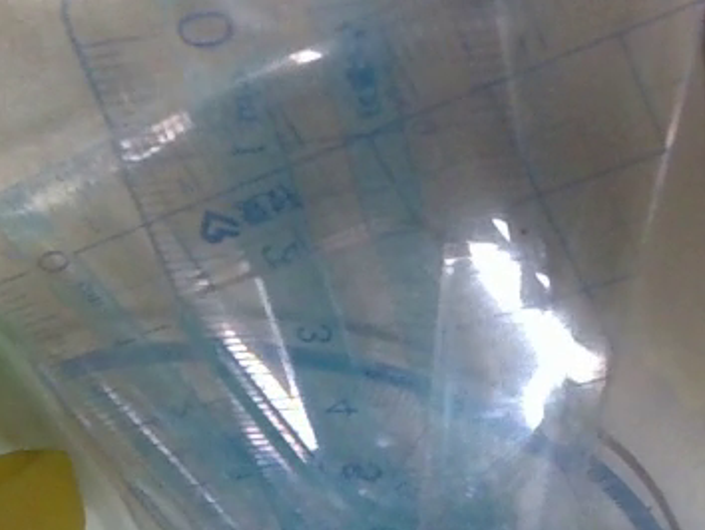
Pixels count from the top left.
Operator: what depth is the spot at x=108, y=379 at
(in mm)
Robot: Approx. 91 mm.
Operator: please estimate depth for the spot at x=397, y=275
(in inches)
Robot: Approx. 3.0 in.
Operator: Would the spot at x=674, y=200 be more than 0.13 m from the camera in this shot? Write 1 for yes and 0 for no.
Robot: 0
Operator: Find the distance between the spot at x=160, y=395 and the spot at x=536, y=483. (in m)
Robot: Approx. 0.044 m.
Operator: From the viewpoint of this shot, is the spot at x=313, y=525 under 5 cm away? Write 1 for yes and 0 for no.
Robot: 0
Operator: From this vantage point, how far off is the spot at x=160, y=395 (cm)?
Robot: Approx. 9.0 cm.
